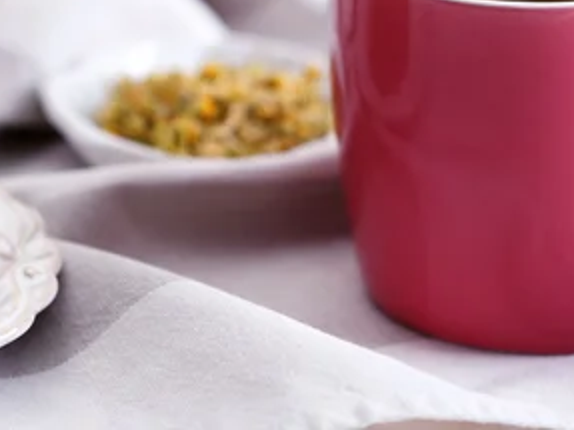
The camera depth at the white dish with dried chamomile at (x=199, y=107) is 69.0cm.
The camera's distance to the pink mug comes out to 59.1cm.
The white ceramic dish at (x=153, y=59) is at a depth of 72.9cm.
